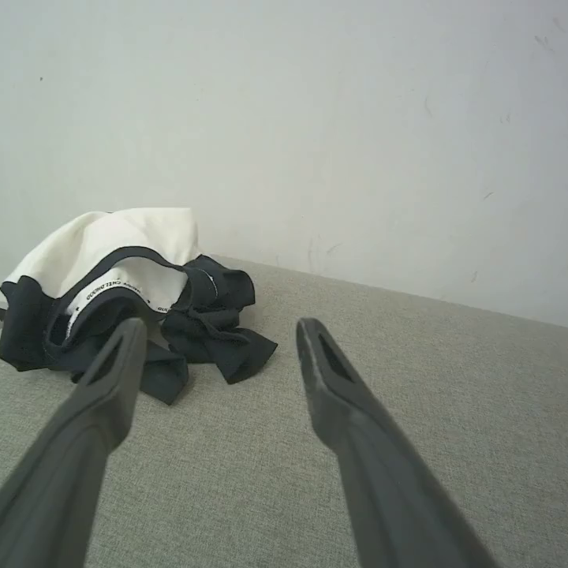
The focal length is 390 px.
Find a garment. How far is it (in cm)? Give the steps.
Pixel: (116, 269)
Endpoints: (9, 306), (244, 306)
Apparent size = 244 - 9 = 235 px
Actual size ≈ 19.5 cm
Depth = focal length * actual size / apparent size = 390 * 19.5 / 235 = 32.4 cm
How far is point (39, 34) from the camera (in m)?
0.652
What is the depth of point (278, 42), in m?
0.563
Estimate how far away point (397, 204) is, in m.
0.612
